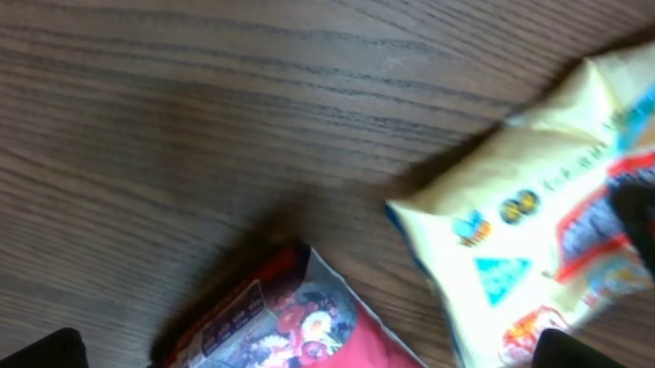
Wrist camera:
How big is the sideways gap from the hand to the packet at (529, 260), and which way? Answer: 0.118 m right
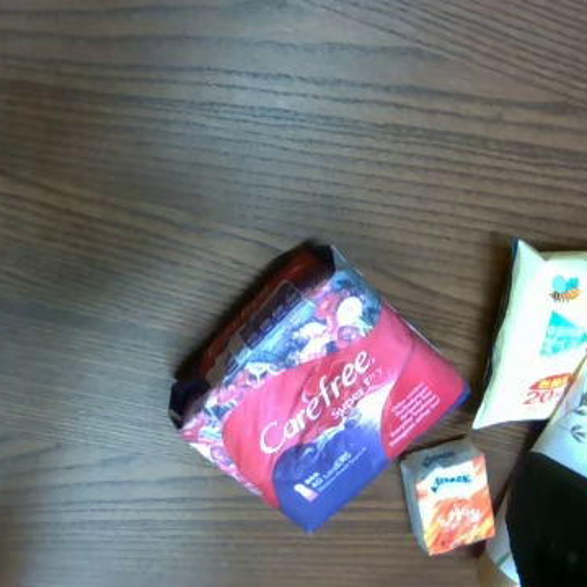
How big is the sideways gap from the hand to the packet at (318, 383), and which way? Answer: 0.051 m right
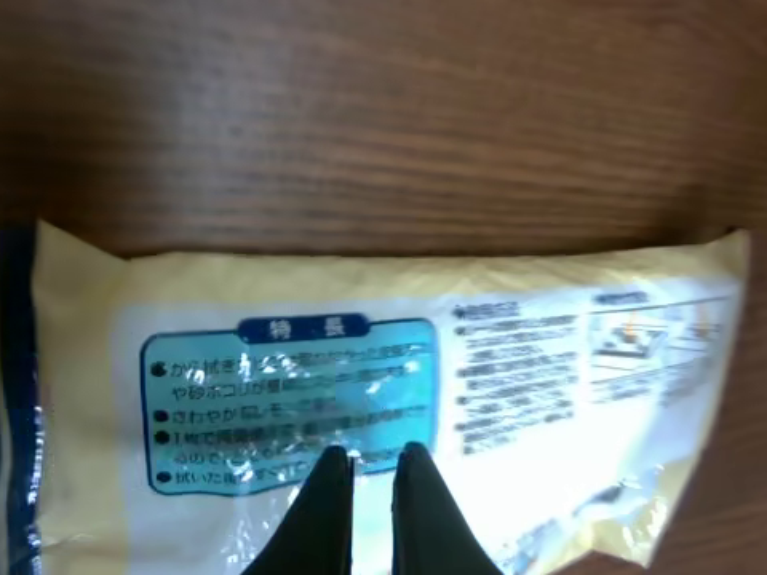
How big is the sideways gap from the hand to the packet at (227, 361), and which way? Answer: 0.028 m left
